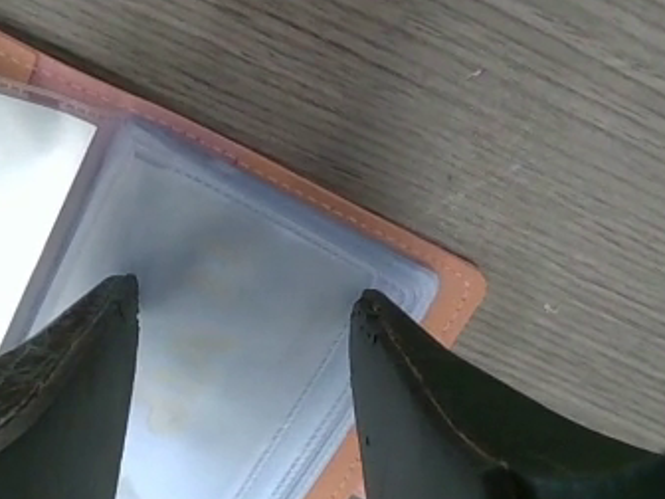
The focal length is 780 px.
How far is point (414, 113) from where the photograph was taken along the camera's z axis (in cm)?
15.2

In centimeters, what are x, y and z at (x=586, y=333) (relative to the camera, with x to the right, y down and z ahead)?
(5.4, 1.8, 17.2)

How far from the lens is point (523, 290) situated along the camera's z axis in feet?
0.550

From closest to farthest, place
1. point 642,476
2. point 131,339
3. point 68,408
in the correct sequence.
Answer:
point 642,476, point 68,408, point 131,339

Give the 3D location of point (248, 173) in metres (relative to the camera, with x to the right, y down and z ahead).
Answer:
(-0.017, -0.015, 0.154)

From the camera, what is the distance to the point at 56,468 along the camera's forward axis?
89 mm

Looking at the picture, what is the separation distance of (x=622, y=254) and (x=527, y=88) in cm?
4.1

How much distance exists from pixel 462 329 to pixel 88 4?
101mm

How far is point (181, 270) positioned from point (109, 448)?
1.56 inches

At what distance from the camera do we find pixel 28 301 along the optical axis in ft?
0.501

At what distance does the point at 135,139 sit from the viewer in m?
0.146

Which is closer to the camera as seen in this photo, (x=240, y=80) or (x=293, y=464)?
(x=240, y=80)

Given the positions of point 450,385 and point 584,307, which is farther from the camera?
point 584,307

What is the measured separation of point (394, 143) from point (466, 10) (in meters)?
0.028

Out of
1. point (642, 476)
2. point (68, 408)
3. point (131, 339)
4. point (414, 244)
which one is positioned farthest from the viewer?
point (414, 244)

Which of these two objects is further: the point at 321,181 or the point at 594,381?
the point at 594,381

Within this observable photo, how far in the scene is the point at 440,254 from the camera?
162 millimetres

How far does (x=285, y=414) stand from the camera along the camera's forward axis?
165mm

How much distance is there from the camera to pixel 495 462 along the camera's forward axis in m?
0.068

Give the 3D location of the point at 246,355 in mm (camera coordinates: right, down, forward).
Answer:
(-18, 21, 158)

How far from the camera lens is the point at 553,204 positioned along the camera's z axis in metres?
0.161

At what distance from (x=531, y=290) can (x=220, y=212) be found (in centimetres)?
6.8

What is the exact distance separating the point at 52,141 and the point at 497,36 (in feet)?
0.282
